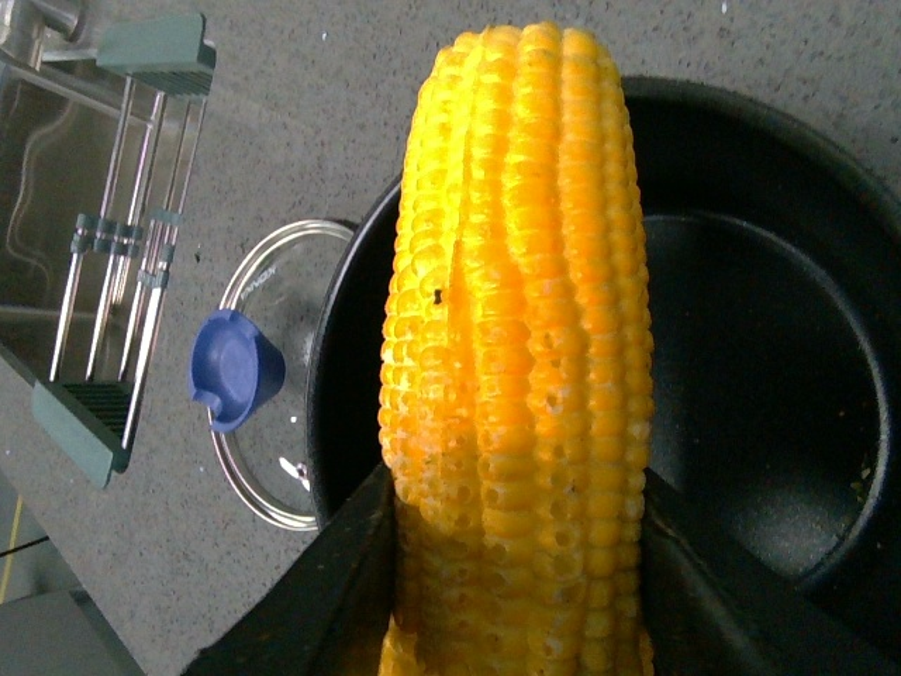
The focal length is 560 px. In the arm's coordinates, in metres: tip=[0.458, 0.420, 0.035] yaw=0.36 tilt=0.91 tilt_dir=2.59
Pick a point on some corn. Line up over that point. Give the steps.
Corn: at (514, 414)
Where the gripper would land: (495, 470)
Offset right in the picture: about 0.014 m
Offset up in the picture: about 0.010 m
Picture right, in the arm's axes = (cos(yaw), sin(yaw)) = (cos(0.36), sin(0.36)) = (0.936, 0.352)
Picture up, in the arm's axes = (-sin(yaw), cos(yaw)) = (-0.352, 0.936)
Move = offset right * picture right + offset up * picture up = 0.014 * (0.936, 0.352) + 0.010 * (-0.352, 0.936) = (0.010, 0.014) m
Target = tip + move = (0.458, 0.420) + (0.010, 0.014) = (0.468, 0.434) m
Length of the move = sqrt(0.010^2 + 0.014^2) = 0.017 m
Already lined up (within 0.02 m)? 0.017 < 0.02, so yes
